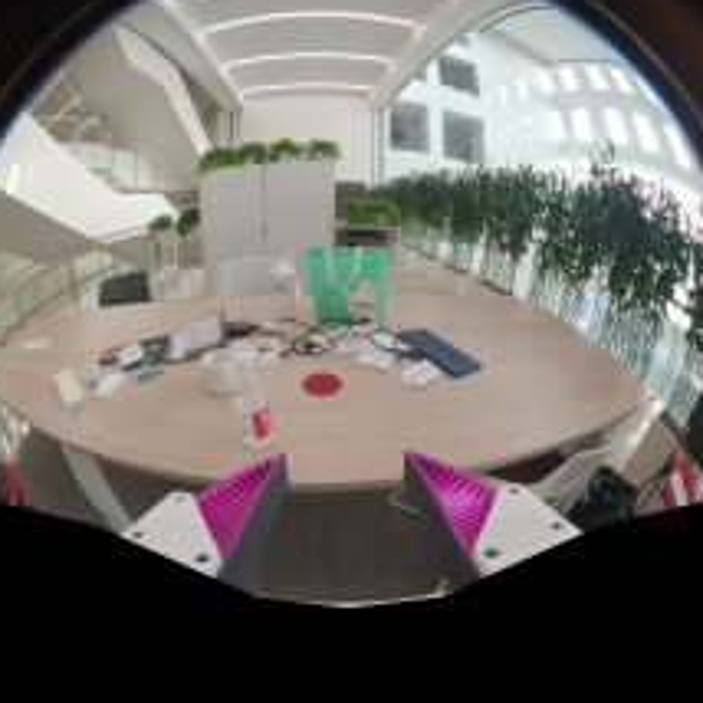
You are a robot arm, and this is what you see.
1. Point to a small red disc, then give the depth in cm. Return JSON.
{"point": [326, 389], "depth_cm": 63}
2. Where in the image do you see a big oval wooden table, and how far from the camera (in cm)? Return JSON.
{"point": [474, 402], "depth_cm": 60}
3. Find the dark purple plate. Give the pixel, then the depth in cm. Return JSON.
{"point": null, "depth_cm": null}
